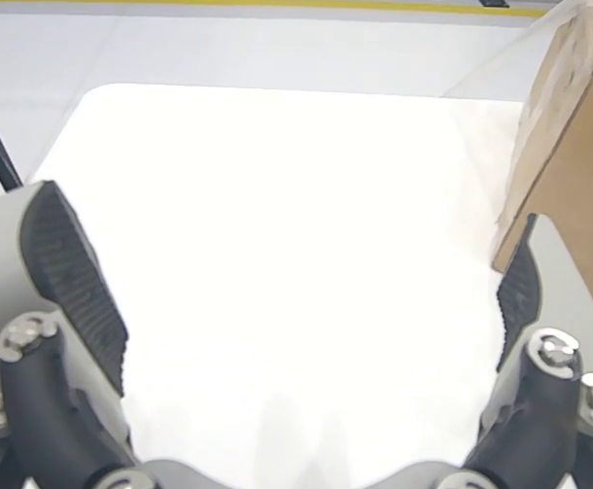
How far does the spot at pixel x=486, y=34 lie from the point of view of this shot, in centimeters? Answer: 206.0 cm.
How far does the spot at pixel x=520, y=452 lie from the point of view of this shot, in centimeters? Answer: 7.2 cm.
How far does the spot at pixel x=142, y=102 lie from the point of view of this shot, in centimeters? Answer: 45.7 cm.
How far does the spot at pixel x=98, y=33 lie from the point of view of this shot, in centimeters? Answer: 187.6 cm.
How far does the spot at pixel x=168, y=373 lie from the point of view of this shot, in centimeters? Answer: 28.8 cm.
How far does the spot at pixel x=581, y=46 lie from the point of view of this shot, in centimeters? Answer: 25.4 cm.
